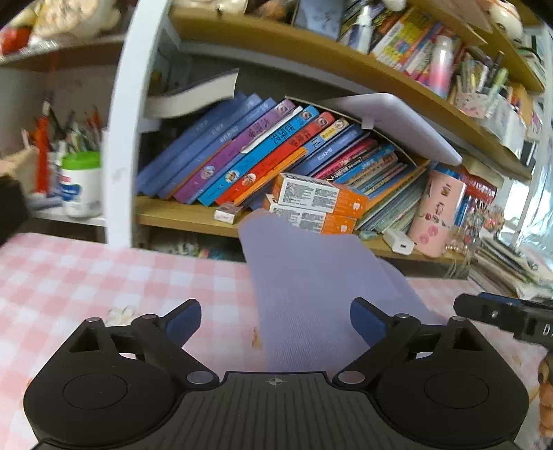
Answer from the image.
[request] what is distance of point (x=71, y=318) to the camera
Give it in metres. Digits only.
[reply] 0.182
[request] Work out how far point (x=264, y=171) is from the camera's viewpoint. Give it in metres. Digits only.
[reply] 0.409
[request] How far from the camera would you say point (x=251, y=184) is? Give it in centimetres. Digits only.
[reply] 41.2
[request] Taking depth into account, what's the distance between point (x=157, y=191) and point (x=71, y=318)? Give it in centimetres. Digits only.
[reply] 25.6
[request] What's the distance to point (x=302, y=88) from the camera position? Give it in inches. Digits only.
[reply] 16.9
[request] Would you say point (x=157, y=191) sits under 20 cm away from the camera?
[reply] no
